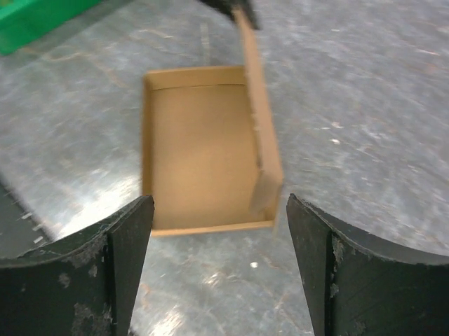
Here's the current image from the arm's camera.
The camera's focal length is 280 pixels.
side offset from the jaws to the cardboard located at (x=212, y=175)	left: 0.9 centimeters
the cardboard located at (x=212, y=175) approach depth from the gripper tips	13.3 centimeters
